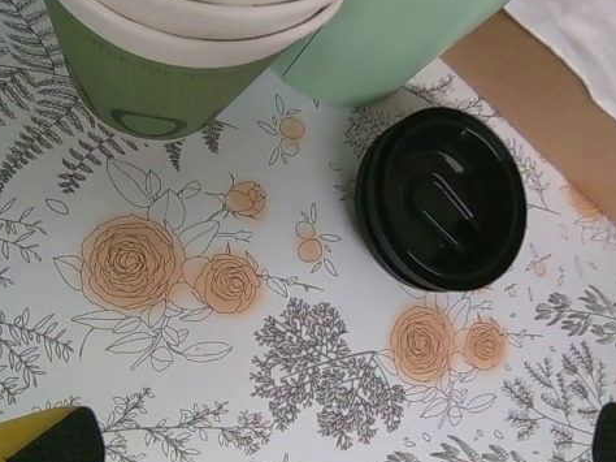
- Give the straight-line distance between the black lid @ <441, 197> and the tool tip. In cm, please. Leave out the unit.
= 18.6
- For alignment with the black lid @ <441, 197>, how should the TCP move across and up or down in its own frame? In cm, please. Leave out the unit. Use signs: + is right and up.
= (5.1, -2.1)
